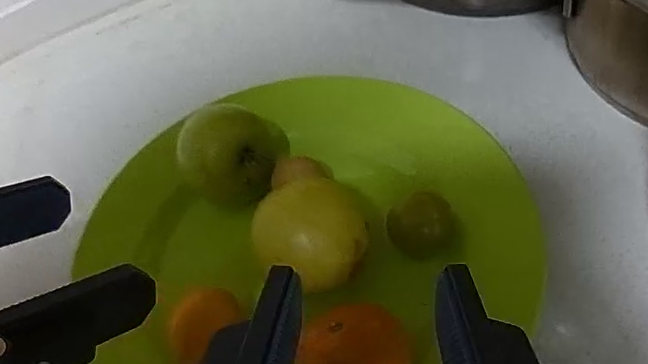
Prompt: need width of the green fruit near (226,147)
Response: Approx. 4.9 cm.

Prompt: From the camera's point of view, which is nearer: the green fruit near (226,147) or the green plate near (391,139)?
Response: The green fruit.

